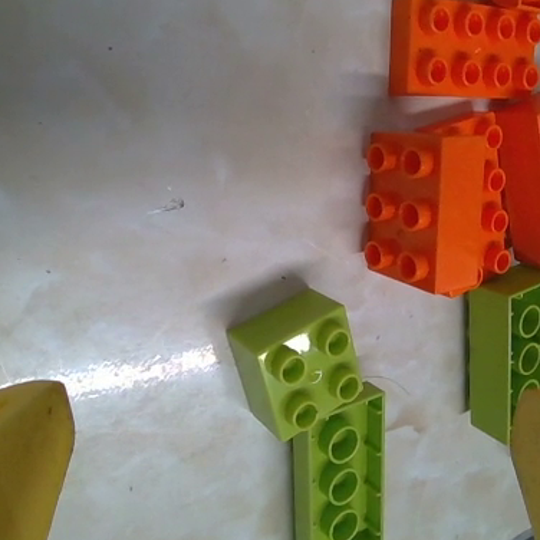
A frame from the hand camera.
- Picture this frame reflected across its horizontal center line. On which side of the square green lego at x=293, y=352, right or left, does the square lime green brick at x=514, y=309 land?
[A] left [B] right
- B
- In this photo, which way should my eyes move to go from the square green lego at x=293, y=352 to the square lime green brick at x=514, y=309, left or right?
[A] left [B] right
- B
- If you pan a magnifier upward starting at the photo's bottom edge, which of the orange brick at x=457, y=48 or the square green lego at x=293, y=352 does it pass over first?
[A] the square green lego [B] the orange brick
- A
